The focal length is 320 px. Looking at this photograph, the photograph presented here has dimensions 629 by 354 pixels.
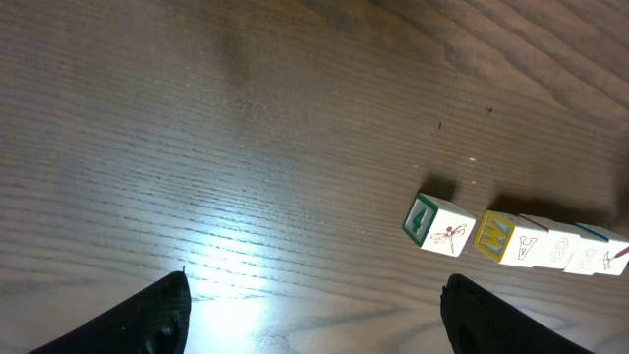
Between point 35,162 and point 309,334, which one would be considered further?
point 309,334

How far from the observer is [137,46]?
0.537ft

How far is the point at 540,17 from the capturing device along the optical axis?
8.03 inches

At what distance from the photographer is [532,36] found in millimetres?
207

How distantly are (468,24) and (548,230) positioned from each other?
154mm

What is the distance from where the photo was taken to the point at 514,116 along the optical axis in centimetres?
22.3

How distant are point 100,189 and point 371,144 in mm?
164

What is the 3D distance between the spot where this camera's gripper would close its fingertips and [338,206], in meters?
0.12

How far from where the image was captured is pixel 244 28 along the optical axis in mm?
171

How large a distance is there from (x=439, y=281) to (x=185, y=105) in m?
0.23

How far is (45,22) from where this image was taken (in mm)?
153

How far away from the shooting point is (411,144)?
0.698 ft

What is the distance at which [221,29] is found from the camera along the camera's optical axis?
0.555 ft

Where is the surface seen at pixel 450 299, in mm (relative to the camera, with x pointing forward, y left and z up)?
(90, -38, -35)

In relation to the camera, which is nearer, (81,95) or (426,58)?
(81,95)

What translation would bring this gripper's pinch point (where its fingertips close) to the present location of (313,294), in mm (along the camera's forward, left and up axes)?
(138, 2, -52)

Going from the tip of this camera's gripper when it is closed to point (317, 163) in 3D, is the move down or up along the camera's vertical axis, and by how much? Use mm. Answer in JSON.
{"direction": "up", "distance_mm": 43}

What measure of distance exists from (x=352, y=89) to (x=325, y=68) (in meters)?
0.02

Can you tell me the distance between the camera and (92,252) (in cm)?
19.1

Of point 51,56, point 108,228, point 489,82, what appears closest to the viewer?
point 51,56

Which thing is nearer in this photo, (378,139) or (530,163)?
(378,139)

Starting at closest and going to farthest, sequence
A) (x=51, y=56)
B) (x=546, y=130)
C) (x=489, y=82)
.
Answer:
1. (x=51, y=56)
2. (x=489, y=82)
3. (x=546, y=130)

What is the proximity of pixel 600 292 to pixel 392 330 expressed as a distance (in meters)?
0.21

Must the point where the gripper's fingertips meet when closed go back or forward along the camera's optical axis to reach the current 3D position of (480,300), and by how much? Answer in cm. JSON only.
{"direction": "back", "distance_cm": 2.0}

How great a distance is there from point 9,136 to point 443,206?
0.822ft

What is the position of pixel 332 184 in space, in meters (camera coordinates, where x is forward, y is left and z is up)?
(0.210, -0.011, -0.004)

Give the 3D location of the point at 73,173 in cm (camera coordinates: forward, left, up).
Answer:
(17.6, 13.5, 0.2)
